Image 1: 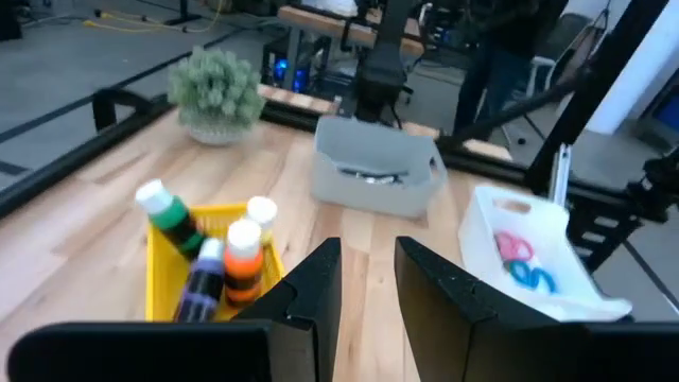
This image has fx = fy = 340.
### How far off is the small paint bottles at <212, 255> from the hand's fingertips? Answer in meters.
0.256m

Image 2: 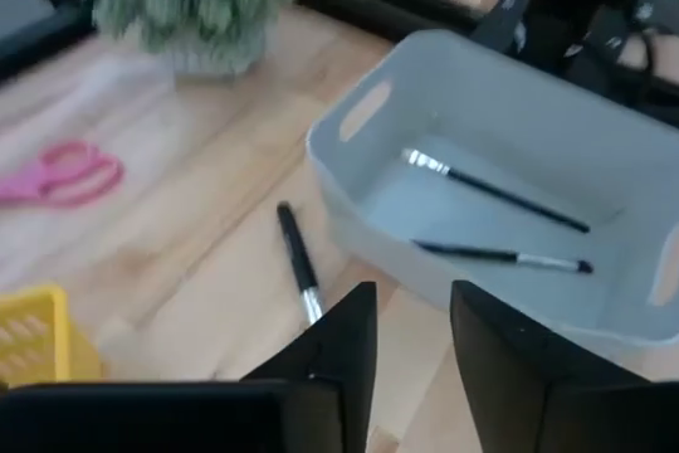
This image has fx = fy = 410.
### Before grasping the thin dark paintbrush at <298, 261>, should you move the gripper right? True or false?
false

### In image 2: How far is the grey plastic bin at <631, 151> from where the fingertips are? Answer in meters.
0.213m

